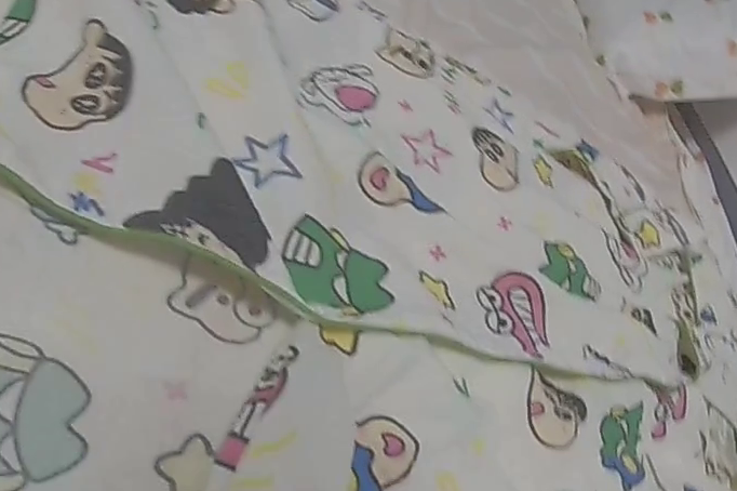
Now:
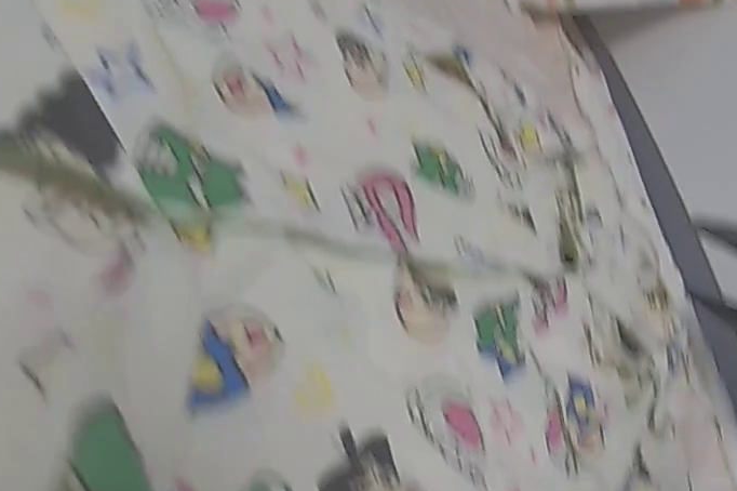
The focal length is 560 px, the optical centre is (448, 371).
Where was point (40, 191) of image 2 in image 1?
[184, 280]
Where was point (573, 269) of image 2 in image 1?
[693, 375]
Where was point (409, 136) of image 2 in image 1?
[539, 235]
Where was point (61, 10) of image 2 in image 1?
[209, 90]
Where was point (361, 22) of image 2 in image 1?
[492, 116]
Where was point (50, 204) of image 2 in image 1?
[193, 294]
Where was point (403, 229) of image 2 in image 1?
[534, 332]
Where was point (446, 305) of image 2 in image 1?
[575, 413]
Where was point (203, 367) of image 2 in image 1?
[339, 473]
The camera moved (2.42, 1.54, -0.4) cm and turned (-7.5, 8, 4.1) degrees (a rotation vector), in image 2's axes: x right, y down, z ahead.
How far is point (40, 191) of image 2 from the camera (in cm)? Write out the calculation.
In image 1: (184, 280)
Lens distortion: too large to triangulate
Depth ≈ 16.0 cm
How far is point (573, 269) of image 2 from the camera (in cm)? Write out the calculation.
In image 1: (693, 375)
Lens distortion: too large to triangulate
Depth ≈ 38.5 cm
